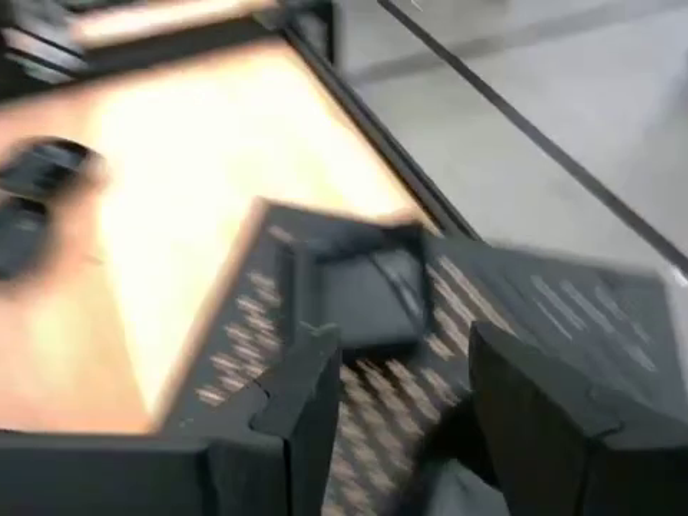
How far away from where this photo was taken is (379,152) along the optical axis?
1.767 ft

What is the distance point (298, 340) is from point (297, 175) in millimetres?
349

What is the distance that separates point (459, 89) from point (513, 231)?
876 millimetres

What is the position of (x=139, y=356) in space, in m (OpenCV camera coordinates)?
(-0.169, 0.081, 0.387)

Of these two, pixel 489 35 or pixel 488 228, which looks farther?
pixel 489 35

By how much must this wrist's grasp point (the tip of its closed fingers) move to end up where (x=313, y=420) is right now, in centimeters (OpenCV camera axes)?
(-1.8, 0.6, -3.5)

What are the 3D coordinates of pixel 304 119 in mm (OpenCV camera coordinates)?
(-49, -172, 579)

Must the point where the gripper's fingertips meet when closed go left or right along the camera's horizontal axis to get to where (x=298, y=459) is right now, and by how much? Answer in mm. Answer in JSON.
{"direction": "left", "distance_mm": 20}

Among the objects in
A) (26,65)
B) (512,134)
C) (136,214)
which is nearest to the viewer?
(136,214)

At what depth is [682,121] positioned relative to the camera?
1975mm

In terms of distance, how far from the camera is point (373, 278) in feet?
0.685

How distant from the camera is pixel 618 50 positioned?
7.679 feet

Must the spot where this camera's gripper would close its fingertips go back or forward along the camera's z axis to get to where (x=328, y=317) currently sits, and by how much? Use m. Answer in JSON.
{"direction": "forward", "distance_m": 0.090}

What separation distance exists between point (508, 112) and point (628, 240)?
2.585ft

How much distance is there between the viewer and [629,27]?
248.4 centimetres

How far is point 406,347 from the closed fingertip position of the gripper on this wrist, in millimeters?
84

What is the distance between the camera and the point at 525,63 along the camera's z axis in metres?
2.272

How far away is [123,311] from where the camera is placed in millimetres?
413

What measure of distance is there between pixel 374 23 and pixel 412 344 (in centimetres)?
267.3

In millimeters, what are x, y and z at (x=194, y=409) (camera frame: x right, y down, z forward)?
(-65, 66, 202)

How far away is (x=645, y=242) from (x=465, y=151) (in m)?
0.731

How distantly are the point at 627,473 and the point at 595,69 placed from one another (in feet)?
8.772

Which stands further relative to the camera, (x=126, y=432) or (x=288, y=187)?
(x=288, y=187)

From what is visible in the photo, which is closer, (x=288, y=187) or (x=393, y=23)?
(x=288, y=187)

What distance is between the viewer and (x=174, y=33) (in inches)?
26.63

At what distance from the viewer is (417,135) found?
192.5 cm

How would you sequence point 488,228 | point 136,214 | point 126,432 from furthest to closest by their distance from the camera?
1. point 488,228
2. point 136,214
3. point 126,432
